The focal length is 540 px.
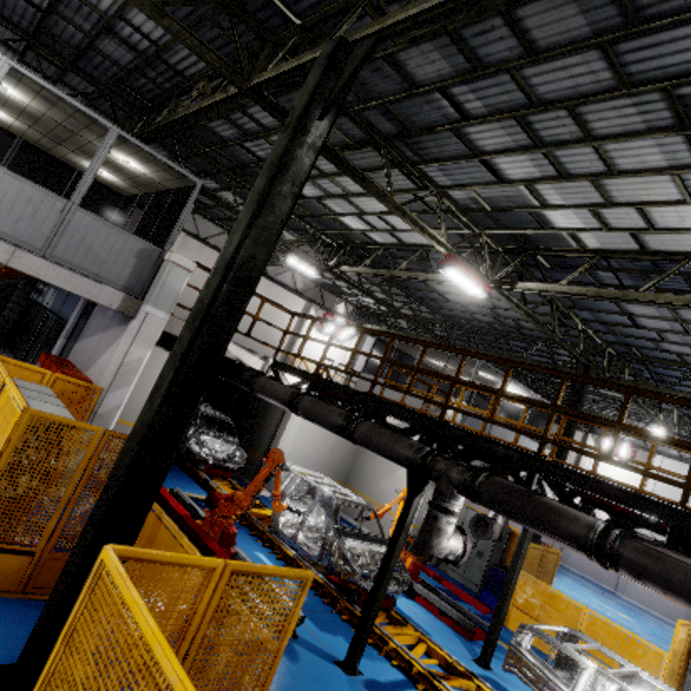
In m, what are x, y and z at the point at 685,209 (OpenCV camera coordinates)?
(6.00, -2.40, 8.77)

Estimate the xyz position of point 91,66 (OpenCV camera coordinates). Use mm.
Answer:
(-6408, -7156, 13795)

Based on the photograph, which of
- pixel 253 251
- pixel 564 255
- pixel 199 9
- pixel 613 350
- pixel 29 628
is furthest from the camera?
pixel 613 350

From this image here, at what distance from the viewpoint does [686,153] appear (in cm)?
742

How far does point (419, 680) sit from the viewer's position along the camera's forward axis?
939 centimetres

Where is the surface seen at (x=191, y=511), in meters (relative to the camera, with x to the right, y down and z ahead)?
(-3.48, 3.76, 13.08)

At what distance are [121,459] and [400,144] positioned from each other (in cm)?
802

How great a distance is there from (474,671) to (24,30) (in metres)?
17.7

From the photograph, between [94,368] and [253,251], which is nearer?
[253,251]

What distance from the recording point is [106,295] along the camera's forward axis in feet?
38.0

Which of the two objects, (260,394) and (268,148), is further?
(268,148)

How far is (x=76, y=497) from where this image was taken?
7.87 meters

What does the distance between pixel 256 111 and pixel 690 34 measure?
360 inches

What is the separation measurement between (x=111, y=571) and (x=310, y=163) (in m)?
4.74

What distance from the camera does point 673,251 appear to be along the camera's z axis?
1023cm

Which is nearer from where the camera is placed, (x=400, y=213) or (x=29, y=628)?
(x=29, y=628)

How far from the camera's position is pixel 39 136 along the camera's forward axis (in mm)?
14254

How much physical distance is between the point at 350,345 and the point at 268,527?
16.5 meters

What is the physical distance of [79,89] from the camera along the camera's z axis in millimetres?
15778

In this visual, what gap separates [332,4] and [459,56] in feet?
6.70

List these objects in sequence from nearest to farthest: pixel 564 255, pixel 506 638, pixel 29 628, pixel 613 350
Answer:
pixel 29 628 → pixel 564 255 → pixel 506 638 → pixel 613 350

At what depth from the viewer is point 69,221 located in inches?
433

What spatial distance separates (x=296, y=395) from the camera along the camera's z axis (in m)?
11.8
